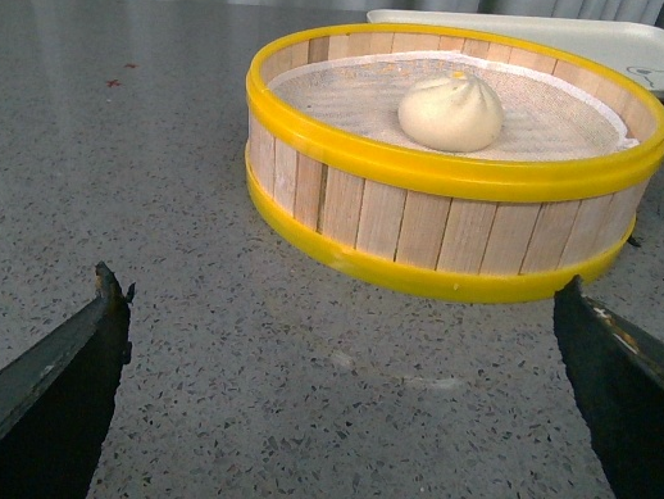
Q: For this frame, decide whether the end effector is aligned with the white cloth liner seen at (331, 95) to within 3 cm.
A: no
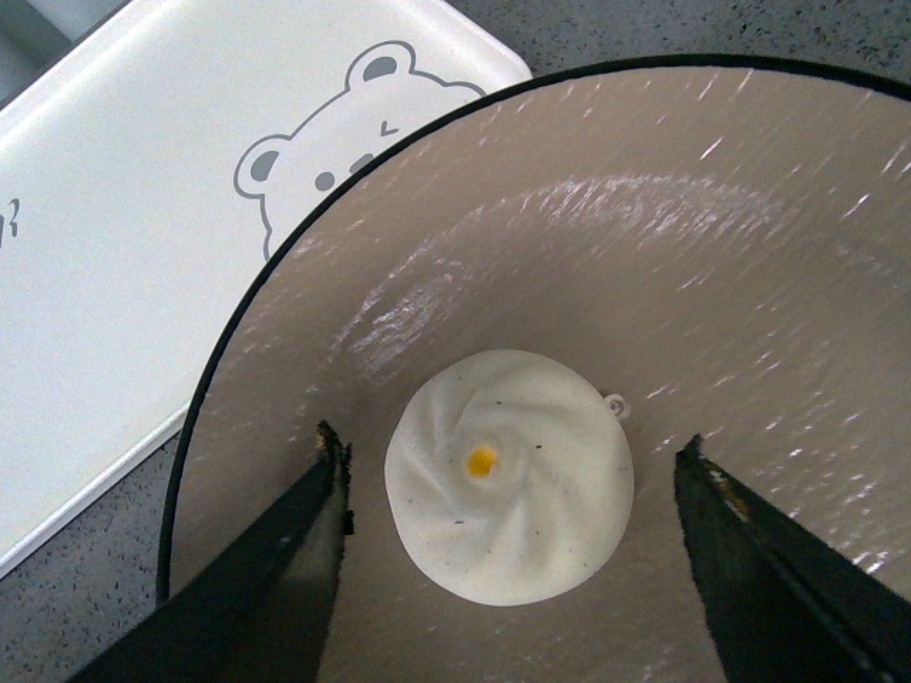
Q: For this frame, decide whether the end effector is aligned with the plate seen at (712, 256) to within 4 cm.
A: no
